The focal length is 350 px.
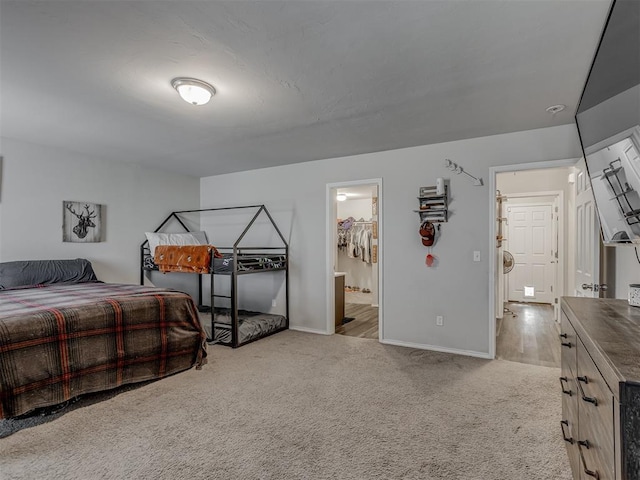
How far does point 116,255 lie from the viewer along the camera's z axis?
4.59 meters

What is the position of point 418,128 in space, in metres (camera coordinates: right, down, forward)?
(0.95, -1.07, 3.33)

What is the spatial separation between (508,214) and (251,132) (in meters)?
5.75

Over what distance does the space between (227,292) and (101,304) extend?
283cm

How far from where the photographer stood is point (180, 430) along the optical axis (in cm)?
221

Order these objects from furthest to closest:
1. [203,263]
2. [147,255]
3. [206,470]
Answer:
[147,255] → [203,263] → [206,470]

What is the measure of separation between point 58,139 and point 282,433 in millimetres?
3708

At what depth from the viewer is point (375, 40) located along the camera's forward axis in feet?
6.23

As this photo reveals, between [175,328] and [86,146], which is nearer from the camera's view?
[175,328]

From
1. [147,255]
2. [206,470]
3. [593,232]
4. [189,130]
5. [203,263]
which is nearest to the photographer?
[206,470]

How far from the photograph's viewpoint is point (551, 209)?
21.7ft

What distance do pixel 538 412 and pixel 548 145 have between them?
2.39 metres

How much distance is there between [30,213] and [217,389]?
294cm

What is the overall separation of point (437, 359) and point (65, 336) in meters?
3.25

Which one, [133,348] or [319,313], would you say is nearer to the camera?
[133,348]

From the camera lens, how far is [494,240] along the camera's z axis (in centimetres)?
358

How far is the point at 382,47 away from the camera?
1.97 meters

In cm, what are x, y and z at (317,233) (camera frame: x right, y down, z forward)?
(-3, -9, 468)

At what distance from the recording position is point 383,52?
2.01 m

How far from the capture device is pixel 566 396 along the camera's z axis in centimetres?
197

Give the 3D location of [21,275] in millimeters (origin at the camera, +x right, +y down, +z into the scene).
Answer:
(-3029, 360, 3514)

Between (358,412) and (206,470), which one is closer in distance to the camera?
(206,470)

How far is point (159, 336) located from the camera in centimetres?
301
